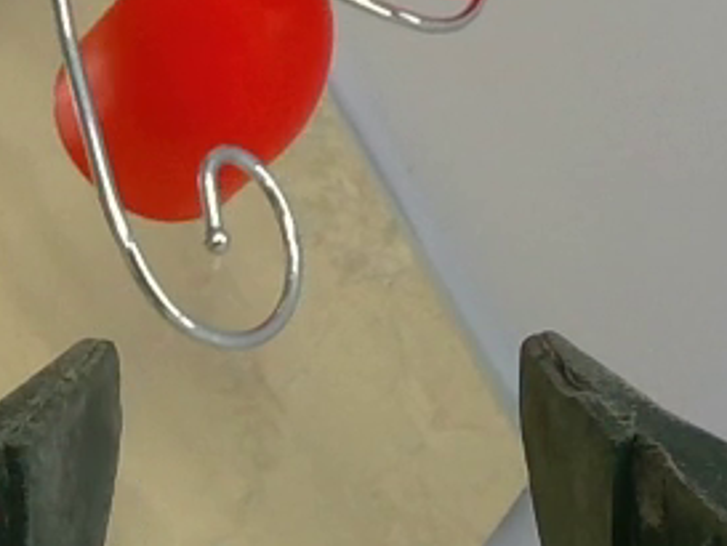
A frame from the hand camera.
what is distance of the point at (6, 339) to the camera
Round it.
53 cm.
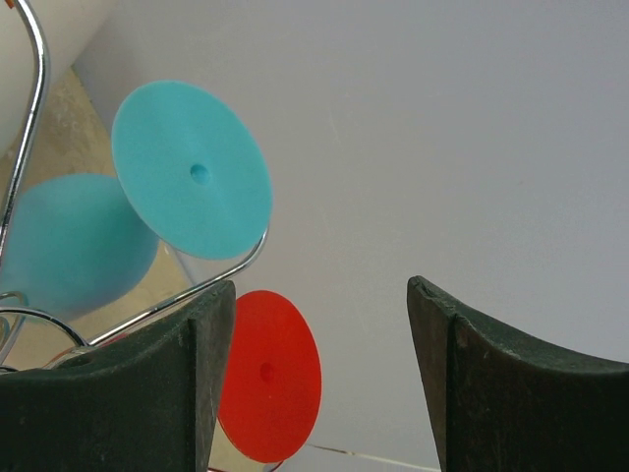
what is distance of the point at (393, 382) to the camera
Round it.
53 cm.
